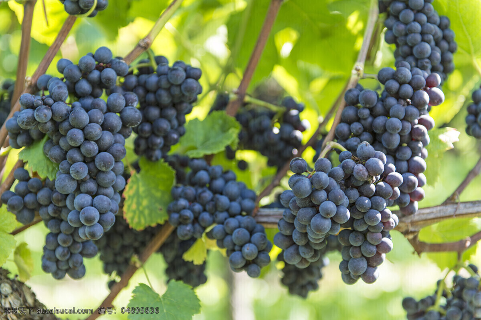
Prompt: open gripper how much for the ripe grape bunch at (394, 125)?
Response: 3.3 inches

Prompt: Measure the green grape leaf at (148, 194) to the ripe grape bunch at (394, 125), straight line.
Response: 9.5 inches

